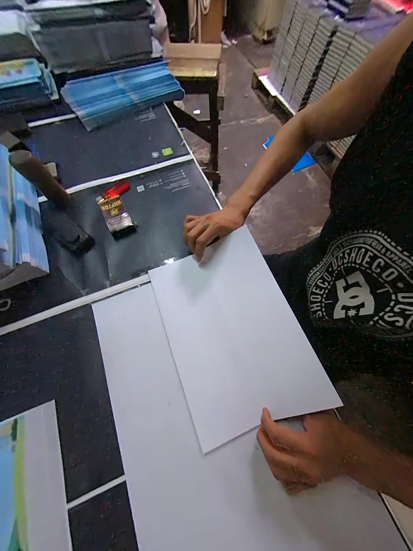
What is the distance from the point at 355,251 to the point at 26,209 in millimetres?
623

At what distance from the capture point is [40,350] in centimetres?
32.1

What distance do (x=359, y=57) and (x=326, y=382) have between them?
2.308m

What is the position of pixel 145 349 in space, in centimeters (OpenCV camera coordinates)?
(-12.2, 14.6, 35.7)

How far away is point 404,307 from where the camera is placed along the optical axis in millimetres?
215

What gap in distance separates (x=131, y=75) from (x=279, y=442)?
0.919m

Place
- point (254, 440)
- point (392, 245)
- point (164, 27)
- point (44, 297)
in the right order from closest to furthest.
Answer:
point (392, 245)
point (254, 440)
point (44, 297)
point (164, 27)

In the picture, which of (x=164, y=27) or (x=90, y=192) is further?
(x=164, y=27)

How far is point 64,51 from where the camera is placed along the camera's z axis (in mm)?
563

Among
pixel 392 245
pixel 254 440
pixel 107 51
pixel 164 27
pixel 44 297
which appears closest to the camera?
pixel 392 245

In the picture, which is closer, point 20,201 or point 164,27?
point 20,201

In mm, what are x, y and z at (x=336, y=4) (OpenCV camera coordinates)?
(1026, -2137, 1425)

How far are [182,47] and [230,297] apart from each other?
1391mm

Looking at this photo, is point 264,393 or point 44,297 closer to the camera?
point 264,393

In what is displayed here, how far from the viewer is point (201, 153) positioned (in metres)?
1.572

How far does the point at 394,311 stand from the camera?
22.2cm

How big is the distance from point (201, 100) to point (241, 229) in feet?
3.676

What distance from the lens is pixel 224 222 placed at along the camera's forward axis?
0.332 m

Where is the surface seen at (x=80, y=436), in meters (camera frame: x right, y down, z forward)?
(-0.199, 0.253, 0.284)

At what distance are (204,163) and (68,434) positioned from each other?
1798 mm

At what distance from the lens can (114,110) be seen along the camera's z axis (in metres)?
0.506

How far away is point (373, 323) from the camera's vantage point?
0.777 feet

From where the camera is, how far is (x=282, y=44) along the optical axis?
1724 millimetres
